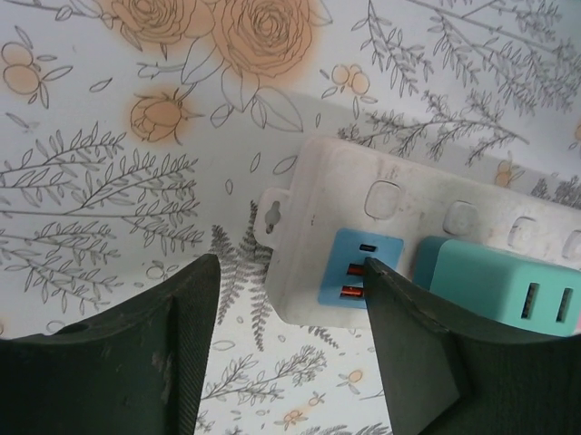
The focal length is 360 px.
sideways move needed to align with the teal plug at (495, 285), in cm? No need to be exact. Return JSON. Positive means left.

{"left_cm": -7}

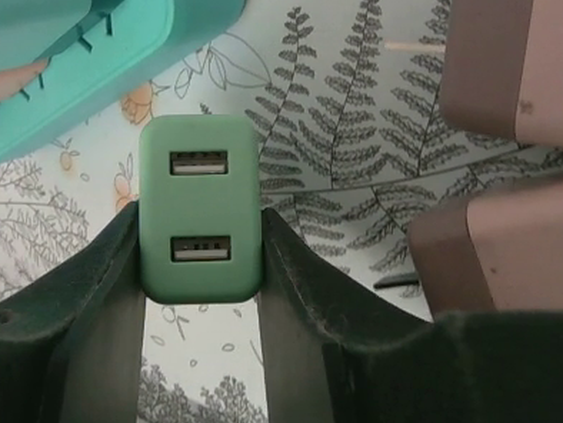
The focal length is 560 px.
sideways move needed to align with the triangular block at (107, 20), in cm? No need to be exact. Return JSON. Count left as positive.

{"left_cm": 3}

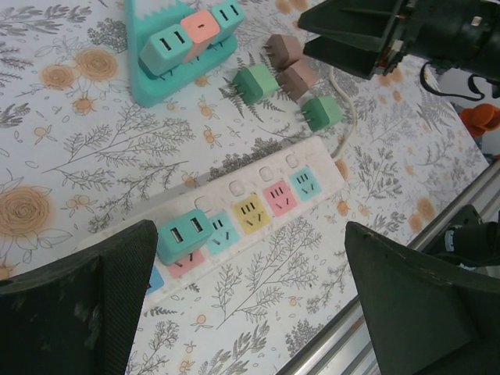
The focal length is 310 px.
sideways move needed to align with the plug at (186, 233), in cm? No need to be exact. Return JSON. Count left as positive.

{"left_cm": 5}

